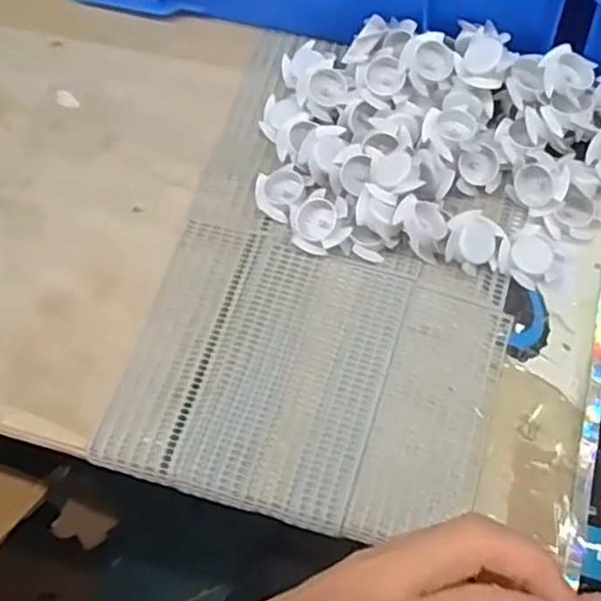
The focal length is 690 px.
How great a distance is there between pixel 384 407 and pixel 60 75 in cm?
36.2

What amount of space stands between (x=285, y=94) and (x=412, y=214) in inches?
6.17

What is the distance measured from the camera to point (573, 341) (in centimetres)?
40.7

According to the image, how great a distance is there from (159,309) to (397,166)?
178 mm

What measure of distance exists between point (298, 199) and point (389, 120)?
0.08m

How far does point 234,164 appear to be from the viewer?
0.49 m

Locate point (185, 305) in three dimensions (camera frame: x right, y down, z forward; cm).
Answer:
(-7.2, 0.2, 45.3)

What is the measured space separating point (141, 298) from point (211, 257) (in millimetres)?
51

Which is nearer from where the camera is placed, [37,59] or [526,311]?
[526,311]

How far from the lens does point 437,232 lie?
1.412 ft

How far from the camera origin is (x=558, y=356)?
40.5 cm

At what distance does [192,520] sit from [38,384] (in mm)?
375

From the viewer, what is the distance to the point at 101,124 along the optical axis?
0.52 m

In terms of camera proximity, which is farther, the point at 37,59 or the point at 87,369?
the point at 37,59

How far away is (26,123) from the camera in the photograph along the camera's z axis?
53.0cm

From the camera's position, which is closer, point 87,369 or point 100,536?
point 87,369

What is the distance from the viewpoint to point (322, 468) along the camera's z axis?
1.305ft

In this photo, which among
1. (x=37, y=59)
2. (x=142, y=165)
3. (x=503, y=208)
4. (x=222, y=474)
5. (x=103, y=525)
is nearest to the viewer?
(x=222, y=474)

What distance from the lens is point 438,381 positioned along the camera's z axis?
0.41 meters

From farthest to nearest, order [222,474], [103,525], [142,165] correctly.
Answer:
[103,525] → [142,165] → [222,474]

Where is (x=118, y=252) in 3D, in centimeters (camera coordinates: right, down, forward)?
(-12.0, -3.3, 47.9)

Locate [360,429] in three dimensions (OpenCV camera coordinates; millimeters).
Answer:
(36, 75, 404)

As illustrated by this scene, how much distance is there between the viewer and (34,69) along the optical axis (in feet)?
1.80
